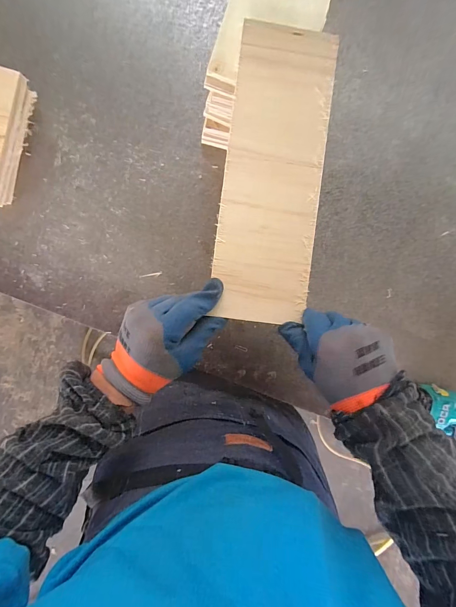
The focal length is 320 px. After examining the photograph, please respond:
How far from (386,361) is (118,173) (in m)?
0.49

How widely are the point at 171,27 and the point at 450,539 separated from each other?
2.573 ft

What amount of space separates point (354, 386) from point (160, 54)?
60.4 cm

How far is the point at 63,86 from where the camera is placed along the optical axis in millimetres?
530

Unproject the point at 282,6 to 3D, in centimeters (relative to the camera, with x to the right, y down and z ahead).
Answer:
(6.6, -36.4, 38.8)

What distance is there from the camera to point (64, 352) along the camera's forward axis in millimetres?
1274

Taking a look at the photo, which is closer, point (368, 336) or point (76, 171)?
point (368, 336)

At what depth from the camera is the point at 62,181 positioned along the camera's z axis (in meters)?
0.53

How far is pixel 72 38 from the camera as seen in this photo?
1.727 feet

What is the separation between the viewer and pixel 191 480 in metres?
0.33

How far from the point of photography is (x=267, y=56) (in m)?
0.37

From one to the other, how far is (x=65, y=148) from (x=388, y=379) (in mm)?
585

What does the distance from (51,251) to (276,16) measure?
1.521 feet

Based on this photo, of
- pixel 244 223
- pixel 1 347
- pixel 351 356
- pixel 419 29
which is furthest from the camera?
pixel 1 347

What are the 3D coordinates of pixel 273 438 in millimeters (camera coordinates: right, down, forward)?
(63, 188, 438)

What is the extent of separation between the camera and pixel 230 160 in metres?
0.37

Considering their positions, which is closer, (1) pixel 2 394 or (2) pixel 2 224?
(2) pixel 2 224

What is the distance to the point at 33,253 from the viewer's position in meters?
0.53

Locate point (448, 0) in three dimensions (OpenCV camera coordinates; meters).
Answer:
(0.402, -0.553, 0.577)

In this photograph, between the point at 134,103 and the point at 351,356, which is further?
the point at 134,103

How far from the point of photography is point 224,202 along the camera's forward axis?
0.37 m

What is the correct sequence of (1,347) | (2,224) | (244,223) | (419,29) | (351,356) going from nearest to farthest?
(351,356), (244,223), (2,224), (419,29), (1,347)

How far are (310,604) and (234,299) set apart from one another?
0.869ft
